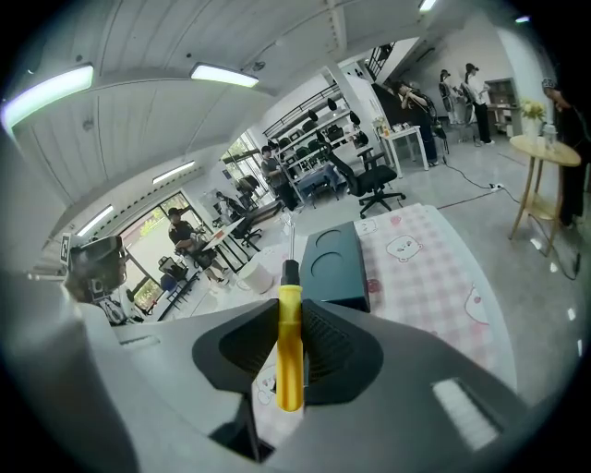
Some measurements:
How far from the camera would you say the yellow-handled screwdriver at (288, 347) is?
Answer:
0.09 m.
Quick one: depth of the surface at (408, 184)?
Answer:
1.69 m.
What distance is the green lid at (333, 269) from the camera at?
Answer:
0.29 m.
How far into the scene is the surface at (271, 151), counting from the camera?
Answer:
2.77 m.
